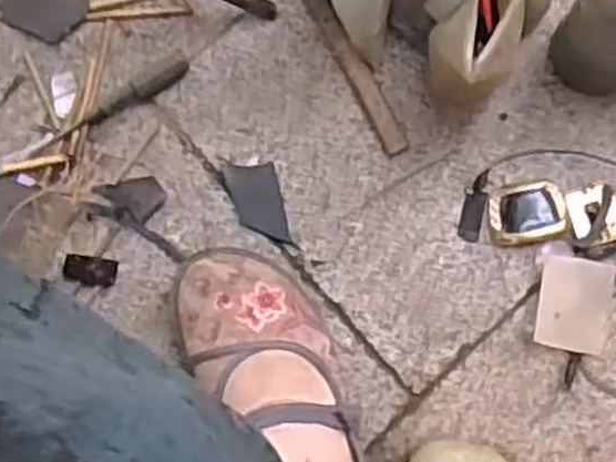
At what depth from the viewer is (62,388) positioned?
318mm

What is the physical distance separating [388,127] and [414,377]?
0.600 feet

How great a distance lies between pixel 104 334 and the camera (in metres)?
0.383

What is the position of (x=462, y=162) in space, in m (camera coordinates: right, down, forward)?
(0.116, -0.051, 0.636)

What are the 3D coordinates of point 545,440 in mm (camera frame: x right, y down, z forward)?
(168, 147, 605)

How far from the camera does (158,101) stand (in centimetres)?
65.9

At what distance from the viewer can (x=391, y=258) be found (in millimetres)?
631

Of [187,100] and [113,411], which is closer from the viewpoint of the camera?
[113,411]

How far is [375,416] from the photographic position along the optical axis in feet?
2.029

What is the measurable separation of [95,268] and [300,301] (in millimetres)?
156

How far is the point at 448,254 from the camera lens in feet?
2.064

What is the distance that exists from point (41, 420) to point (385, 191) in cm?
38.8

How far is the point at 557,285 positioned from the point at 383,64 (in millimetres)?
209

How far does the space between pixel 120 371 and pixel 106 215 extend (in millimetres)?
301

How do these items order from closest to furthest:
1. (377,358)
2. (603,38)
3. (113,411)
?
(113,411), (603,38), (377,358)

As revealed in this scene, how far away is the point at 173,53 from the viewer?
2.170 ft

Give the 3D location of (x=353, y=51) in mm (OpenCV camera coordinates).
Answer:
(35, -135, 638)

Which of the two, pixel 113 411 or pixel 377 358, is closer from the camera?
pixel 113 411

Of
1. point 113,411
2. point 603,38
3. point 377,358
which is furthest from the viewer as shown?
point 377,358

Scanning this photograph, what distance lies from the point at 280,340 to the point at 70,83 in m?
0.261

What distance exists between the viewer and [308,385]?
56.6 centimetres

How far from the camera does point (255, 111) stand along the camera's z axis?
2.150 feet
